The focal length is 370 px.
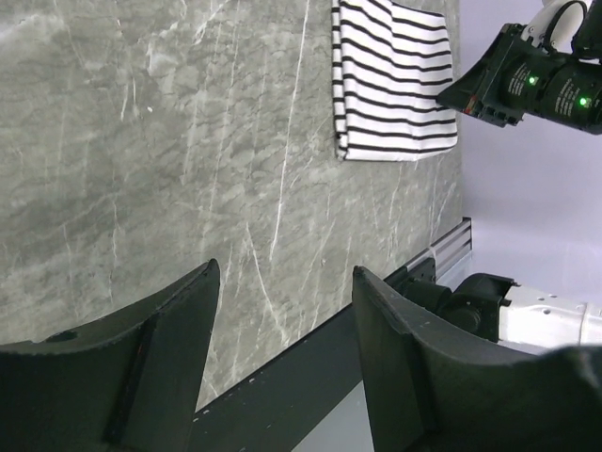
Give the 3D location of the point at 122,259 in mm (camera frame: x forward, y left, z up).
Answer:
(263, 127, -22)

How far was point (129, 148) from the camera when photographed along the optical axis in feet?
0.848

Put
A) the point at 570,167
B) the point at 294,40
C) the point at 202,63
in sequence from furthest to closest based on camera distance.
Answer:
1. the point at 570,167
2. the point at 294,40
3. the point at 202,63

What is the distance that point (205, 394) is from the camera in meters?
0.327

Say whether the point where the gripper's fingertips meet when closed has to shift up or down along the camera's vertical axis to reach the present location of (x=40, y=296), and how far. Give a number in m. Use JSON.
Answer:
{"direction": "down", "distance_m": 0.025}

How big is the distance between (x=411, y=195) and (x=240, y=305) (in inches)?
13.38

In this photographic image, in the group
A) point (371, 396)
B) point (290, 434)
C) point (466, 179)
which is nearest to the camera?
point (371, 396)

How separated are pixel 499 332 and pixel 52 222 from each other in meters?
0.476

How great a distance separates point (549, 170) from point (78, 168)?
0.702 metres

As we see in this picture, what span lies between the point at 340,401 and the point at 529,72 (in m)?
0.435

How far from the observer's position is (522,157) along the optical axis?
652mm

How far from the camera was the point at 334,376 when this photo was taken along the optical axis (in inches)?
18.09

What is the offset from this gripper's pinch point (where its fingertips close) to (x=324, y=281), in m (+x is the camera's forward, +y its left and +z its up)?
(0.284, -0.036, -0.044)

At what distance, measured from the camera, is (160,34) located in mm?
265

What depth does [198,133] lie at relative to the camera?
11.63 inches

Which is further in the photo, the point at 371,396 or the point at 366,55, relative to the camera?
the point at 366,55

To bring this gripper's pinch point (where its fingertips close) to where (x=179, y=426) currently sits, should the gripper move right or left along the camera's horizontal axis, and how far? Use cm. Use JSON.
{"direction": "left", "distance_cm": 2.9}

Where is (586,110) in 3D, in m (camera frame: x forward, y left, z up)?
(0.321, -0.253, 0.104)

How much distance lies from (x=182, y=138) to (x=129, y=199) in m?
0.063

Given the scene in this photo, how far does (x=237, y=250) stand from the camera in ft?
1.104

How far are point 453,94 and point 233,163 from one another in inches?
12.10

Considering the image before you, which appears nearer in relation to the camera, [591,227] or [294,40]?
[294,40]

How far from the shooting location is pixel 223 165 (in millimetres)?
316

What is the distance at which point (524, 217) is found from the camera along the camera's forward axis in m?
0.687

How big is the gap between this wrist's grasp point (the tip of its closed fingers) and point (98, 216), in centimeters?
16.6

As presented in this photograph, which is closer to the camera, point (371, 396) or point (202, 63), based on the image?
point (371, 396)

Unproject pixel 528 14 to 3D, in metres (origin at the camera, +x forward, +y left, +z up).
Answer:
(0.586, -0.368, 0.344)
